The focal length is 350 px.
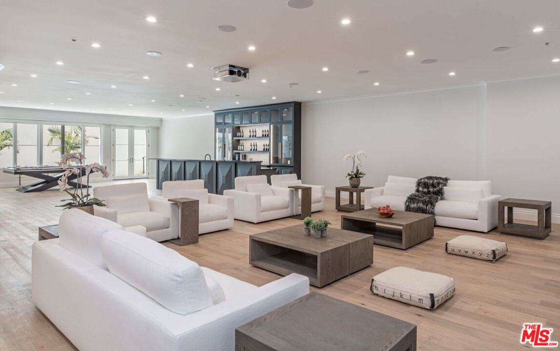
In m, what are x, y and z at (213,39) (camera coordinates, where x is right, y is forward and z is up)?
(-0.89, 4.72, 1.82)

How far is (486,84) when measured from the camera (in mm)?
7297

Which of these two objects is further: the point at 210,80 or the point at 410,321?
the point at 210,80

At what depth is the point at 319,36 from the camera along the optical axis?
4555mm

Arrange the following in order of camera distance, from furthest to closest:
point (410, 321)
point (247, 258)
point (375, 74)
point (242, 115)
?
point (242, 115) > point (375, 74) > point (247, 258) > point (410, 321)

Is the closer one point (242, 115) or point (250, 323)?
point (250, 323)

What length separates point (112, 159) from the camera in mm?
14914

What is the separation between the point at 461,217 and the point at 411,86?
3.34 meters

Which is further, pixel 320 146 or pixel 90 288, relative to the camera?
pixel 320 146

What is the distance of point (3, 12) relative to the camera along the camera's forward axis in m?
3.86

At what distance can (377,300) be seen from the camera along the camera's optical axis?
10.3 ft

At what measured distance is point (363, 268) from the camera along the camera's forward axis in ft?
13.0

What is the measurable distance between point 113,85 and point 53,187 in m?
6.00

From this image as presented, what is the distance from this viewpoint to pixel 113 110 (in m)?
13.0

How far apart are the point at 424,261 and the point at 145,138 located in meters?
14.5

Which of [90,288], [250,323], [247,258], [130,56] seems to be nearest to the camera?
[250,323]

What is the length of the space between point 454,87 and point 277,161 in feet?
17.0

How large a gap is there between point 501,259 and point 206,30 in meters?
4.60

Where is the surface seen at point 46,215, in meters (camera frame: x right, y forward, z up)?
(-4.61, 7.00, -0.79)

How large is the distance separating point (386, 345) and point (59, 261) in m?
2.08

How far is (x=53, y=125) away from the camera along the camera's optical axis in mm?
13469

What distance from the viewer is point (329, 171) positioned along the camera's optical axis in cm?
1008

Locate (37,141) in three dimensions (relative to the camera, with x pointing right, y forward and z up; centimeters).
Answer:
(-904, 1320, 125)
